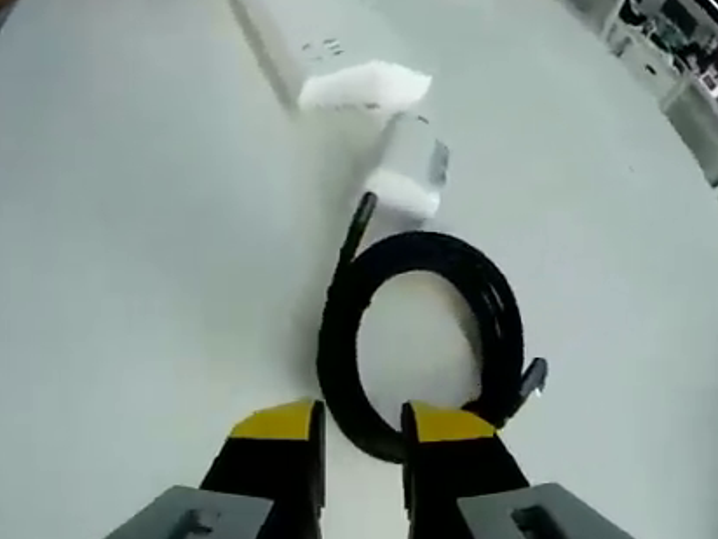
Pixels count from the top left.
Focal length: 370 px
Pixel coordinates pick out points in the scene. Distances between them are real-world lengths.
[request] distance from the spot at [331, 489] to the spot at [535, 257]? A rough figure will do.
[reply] 17 cm.
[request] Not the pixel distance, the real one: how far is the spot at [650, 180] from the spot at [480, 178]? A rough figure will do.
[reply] 33 cm.
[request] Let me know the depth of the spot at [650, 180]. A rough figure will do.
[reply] 35 cm.
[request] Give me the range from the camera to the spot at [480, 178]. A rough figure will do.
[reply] 22 cm.
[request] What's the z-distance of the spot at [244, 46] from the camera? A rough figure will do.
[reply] 22 cm.
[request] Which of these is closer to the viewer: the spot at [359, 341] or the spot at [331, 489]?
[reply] The spot at [331, 489].
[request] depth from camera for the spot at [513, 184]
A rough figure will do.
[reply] 23 cm.
